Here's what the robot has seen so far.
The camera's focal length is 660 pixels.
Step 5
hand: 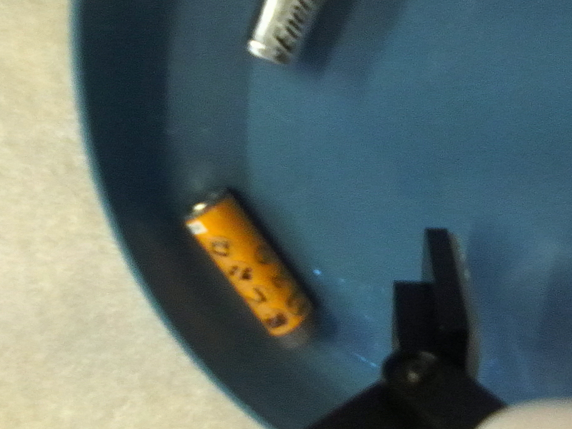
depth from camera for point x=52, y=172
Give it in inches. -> 7.6 inches
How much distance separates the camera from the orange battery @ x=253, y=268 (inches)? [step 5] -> 7.0 inches
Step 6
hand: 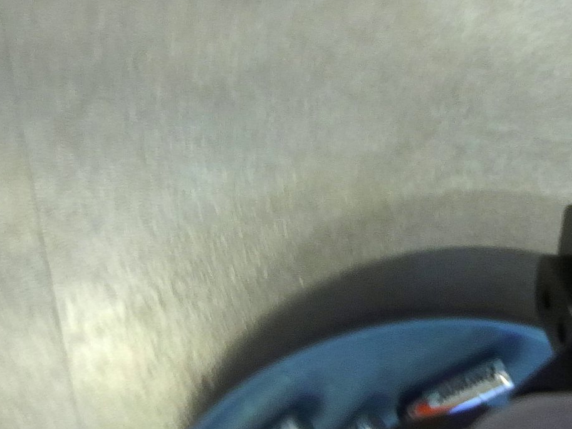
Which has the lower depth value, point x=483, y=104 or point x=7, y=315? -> Point x=483, y=104
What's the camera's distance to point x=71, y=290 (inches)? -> 10.6 inches
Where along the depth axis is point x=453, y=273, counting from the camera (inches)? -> 10.2 inches
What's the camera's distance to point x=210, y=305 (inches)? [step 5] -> 7.3 inches
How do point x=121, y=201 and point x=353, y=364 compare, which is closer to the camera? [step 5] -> Point x=121, y=201
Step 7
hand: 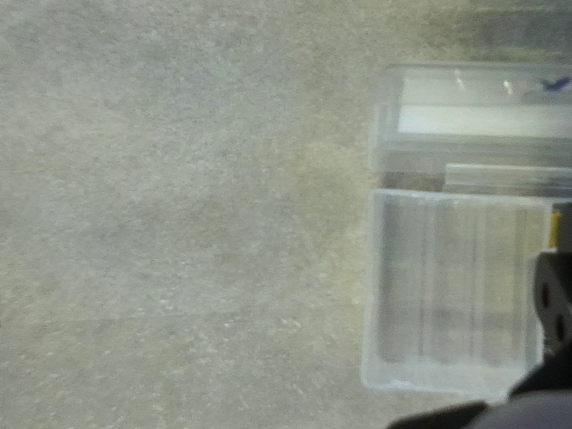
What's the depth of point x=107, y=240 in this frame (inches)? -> 8.7 inches
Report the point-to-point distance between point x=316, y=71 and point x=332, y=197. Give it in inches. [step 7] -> 1.6 inches
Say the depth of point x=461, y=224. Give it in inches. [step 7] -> 8.1 inches
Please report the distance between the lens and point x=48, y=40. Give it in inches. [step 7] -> 8.9 inches
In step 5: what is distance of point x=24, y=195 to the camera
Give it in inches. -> 7.8 inches
